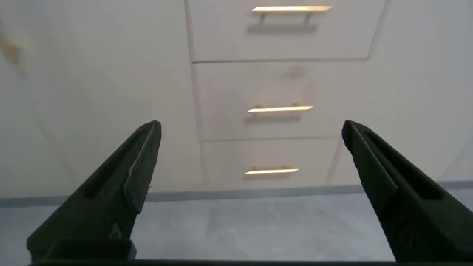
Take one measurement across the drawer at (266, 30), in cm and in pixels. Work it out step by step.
True size: about 39.1 cm
Opposite edges: (191, 30), (375, 30)
Size in pixels = 375 - 191 = 184 px
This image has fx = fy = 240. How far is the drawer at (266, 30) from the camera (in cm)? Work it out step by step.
Depth = focal length * true size / size in pixels = 240 * 39.1 / 184 = 51.0 cm
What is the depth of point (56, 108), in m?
0.58
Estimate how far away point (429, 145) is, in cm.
74.0
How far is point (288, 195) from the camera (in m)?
0.87
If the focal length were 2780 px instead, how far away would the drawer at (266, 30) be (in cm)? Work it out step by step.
Depth = focal length * true size / size in pixels = 2780 * 39.1 / 184 = 590.8 cm
